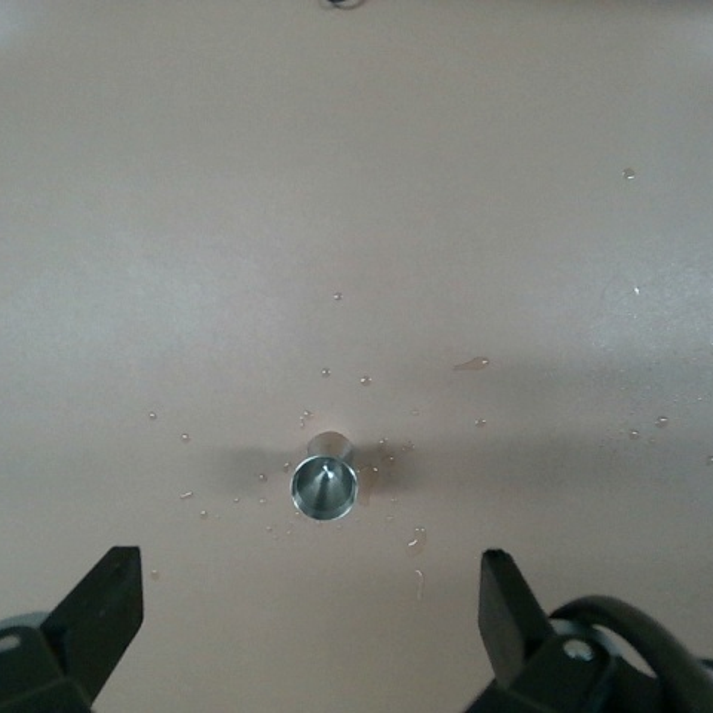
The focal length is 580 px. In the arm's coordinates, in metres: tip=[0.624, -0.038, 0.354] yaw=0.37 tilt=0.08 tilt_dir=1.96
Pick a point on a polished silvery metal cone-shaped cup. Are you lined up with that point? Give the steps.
Polished silvery metal cone-shaped cup: pixel (324, 486)
Spot straight below the gripper: (338, 428)
Gap right in the image ~ -0.008 m
Gap up in the image ~ -0.028 m
Image right, in the arm's axes = (cos(yaw), sin(yaw)) = (cos(0.37), sin(0.37)) = (0.932, 0.362)
Image up, in the arm's axes = (-sin(yaw), cos(yaw)) = (-0.362, 0.932)
Move = gap right * image right + gap up * image up = -0.008 * (0.932, 0.362) + (-0.028) * (-0.362, 0.932) = (0.003, -0.029) m
New position = tip + move = (0.624, -0.038) + (0.003, -0.029) = (0.627, -0.067) m
Distance to move = sqrt(0.003**2 + (-0.029)**2) = 0.029 m
Lined up (within 0.02 m)? 0.029 >= 0.02, so no
